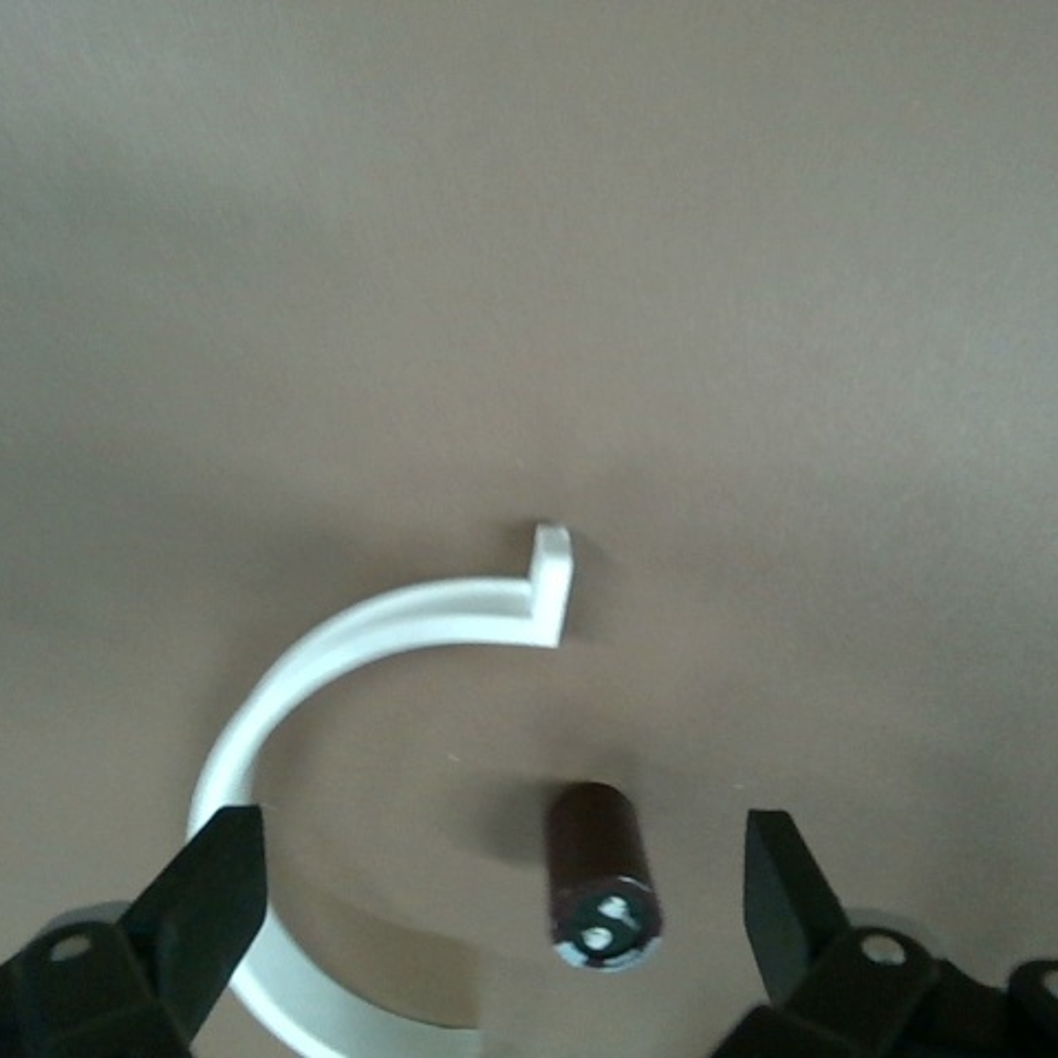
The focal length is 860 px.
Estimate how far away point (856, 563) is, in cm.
24.2
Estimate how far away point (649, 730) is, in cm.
25.3
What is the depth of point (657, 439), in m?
0.231
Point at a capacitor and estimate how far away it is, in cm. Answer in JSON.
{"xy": [600, 878], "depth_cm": 21.7}
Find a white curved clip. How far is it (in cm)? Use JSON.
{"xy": [362, 631], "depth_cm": 21.9}
